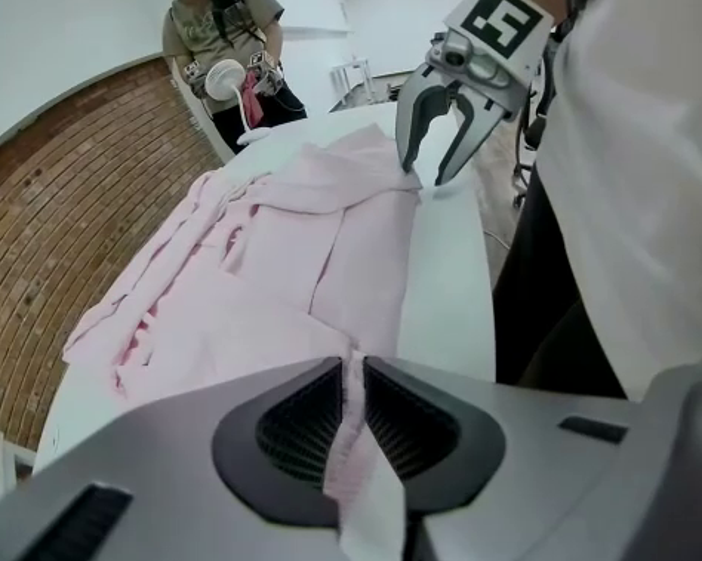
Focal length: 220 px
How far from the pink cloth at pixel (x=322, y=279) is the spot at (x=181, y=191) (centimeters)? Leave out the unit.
160.2
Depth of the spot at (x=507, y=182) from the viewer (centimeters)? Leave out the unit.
126.6
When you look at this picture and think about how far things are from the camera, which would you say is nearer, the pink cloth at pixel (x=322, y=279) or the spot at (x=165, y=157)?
pink cloth at pixel (x=322, y=279)
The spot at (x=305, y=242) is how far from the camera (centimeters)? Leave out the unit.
21.2
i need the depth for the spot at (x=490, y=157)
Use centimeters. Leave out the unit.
147.2
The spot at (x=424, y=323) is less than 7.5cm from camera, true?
No
